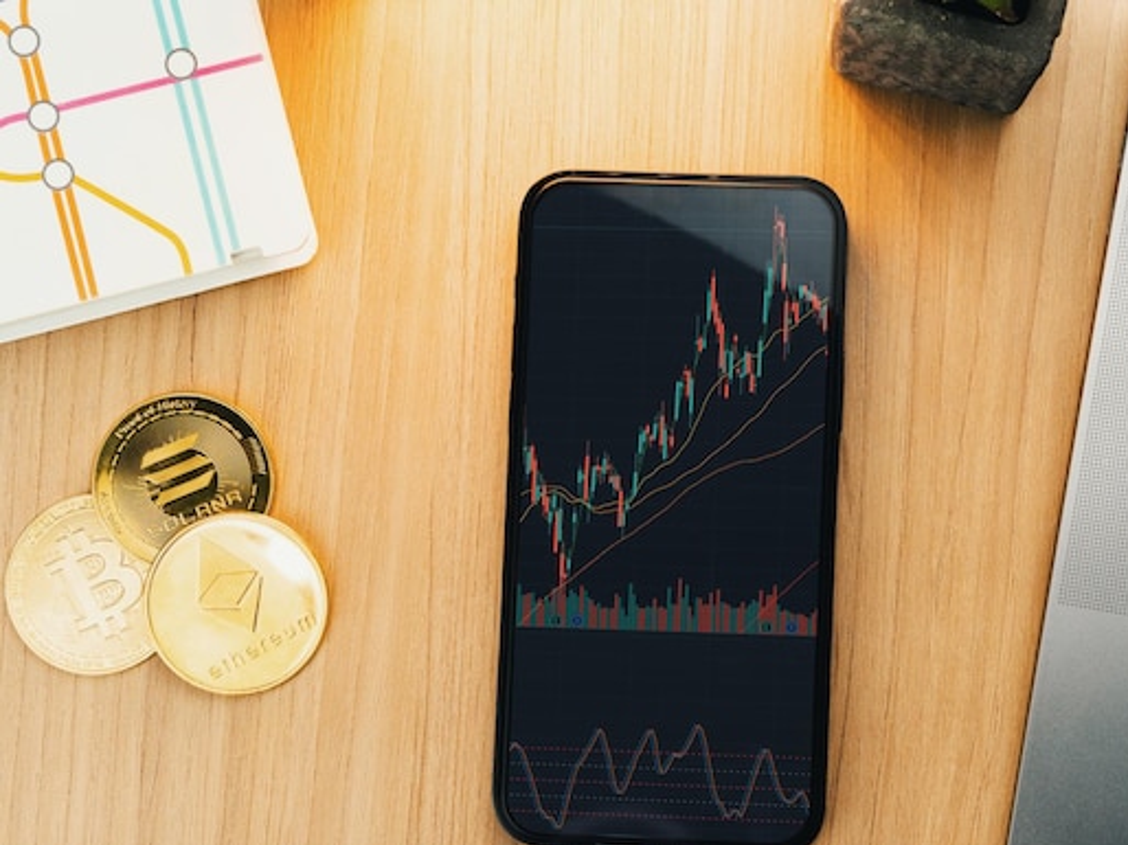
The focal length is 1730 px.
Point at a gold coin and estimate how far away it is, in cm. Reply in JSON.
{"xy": [235, 604], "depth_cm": 37.8}
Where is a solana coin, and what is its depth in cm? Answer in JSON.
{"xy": [178, 470], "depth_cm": 38.2}
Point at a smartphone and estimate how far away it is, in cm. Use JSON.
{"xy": [672, 516], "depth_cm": 37.5}
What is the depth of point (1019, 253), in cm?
37.9
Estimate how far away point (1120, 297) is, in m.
0.372
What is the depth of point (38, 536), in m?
0.384
